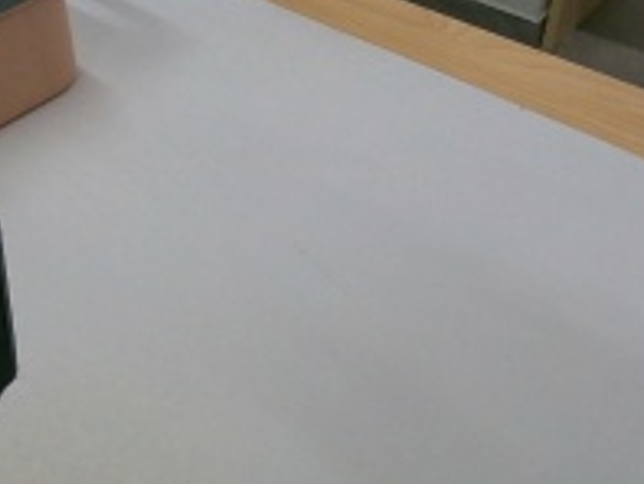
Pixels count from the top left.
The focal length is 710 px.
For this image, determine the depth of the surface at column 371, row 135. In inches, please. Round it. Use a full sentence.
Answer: The z-distance from the camera to the surface at column 371, row 135 is 16 in.
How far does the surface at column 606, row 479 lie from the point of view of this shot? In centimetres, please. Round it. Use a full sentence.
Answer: In this image, the depth of the surface at column 606, row 479 is roughly 28 cm.
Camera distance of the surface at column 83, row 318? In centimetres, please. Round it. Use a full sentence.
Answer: The surface at column 83, row 318 is at a depth of 32 cm.
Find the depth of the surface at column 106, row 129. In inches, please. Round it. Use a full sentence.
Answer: The camera is separated from the surface at column 106, row 129 by 17 in.
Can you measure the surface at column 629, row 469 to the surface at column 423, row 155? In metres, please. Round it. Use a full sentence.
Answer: Measured point to point, the surface at column 629, row 469 and the surface at column 423, row 155 are 0.19 m apart.
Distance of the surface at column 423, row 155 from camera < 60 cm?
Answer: Yep
